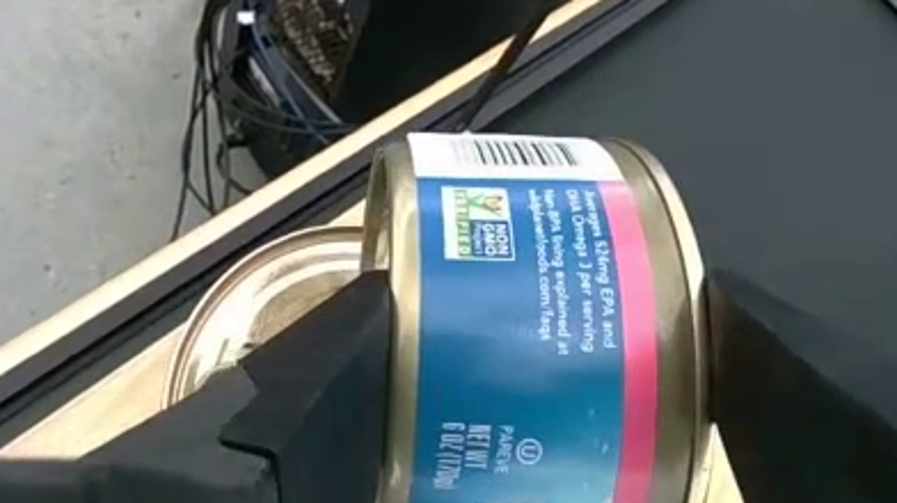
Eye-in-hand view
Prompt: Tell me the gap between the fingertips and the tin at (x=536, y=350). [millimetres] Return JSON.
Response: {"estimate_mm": 16}

